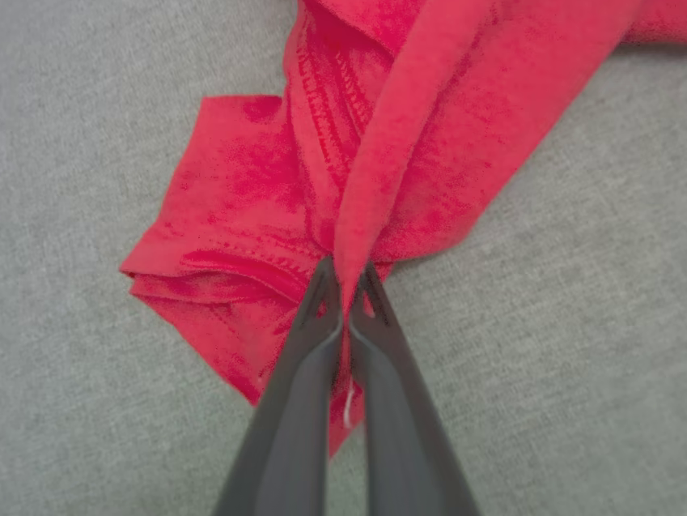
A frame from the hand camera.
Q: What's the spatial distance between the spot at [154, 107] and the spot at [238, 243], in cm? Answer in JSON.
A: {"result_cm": 7.5}
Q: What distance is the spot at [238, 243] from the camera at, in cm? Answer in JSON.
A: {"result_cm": 12.9}
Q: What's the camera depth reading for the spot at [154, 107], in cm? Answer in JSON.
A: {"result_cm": 15.6}
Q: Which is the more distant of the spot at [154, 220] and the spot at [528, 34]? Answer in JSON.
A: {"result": "spot at [154, 220]"}
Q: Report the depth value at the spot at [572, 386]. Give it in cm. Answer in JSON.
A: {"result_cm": 11.7}
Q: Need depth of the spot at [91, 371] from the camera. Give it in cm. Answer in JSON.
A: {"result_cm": 13.8}
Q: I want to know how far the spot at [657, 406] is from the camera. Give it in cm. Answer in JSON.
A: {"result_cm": 11.4}
